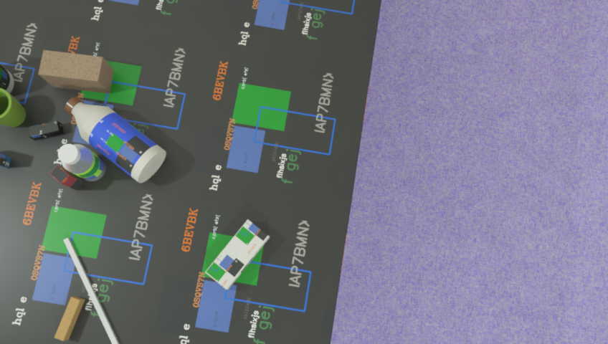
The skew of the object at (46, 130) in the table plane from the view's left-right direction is 14 deg.
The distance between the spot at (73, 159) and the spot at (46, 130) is 5.6in.
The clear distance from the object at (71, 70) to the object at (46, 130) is 2.6in.
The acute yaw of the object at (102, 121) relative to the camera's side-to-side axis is 37 deg.
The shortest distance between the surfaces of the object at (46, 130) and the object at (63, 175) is 2.9in.
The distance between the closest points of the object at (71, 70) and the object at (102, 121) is 0.9in.
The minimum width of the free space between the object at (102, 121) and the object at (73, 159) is 0.3in.
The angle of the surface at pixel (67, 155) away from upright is 90 deg.
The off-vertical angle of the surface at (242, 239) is 90 deg.
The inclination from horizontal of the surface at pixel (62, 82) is 90 deg.
